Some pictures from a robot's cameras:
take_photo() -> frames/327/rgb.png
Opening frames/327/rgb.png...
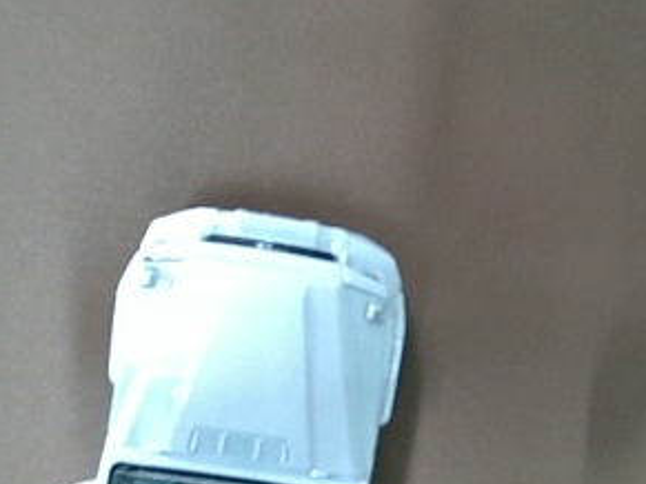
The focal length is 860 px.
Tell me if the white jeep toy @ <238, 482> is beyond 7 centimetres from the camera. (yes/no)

Yes.

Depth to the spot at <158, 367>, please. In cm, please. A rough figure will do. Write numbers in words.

Fifteen centimetres.

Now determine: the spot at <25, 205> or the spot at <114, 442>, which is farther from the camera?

The spot at <25, 205>.

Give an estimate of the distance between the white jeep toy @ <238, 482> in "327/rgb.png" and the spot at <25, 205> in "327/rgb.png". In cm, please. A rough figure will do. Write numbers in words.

Seven centimetres.

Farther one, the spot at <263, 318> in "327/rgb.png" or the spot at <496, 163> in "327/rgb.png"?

The spot at <496, 163> in "327/rgb.png".

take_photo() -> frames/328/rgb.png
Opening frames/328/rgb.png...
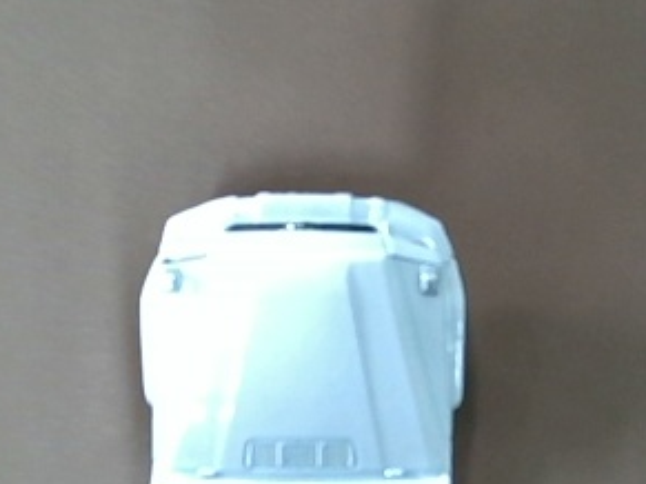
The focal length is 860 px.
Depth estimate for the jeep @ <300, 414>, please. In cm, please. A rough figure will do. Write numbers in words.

Thirteen centimetres.

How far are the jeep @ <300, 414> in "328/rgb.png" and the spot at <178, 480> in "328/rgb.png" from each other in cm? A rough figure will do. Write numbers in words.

Two centimetres.

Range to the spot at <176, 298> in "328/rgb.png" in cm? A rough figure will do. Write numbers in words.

Thirteen centimetres.

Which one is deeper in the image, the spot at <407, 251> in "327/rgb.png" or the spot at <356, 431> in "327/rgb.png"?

The spot at <407, 251> in "327/rgb.png".

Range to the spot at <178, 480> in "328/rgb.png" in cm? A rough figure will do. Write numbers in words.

Thirteen centimetres.

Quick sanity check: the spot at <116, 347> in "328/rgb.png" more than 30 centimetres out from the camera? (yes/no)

No.

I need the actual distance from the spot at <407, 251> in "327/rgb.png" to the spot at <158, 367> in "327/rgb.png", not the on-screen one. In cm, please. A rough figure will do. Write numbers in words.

Six centimetres.

